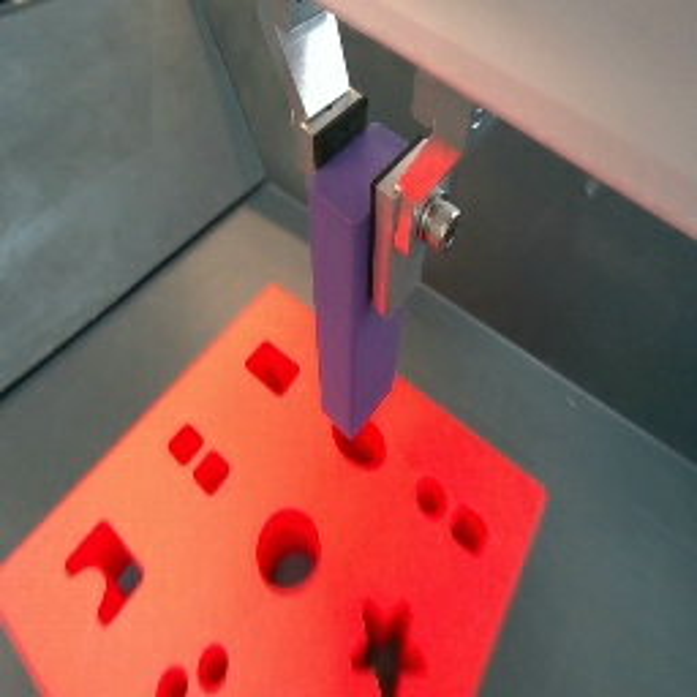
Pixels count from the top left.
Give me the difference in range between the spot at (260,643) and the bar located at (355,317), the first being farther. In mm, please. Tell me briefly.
Close to 66 mm.
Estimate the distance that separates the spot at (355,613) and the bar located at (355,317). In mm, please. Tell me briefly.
134 mm
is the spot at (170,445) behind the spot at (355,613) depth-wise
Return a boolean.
True
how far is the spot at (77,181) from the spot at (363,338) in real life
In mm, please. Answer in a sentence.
That's roughly 353 mm.
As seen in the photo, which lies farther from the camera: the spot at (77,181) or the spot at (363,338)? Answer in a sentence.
The more distant is the spot at (77,181).
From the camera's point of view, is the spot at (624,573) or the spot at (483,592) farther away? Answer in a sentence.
The spot at (624,573) is the farther one.
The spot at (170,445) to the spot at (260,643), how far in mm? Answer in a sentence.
That's roughly 111 mm.
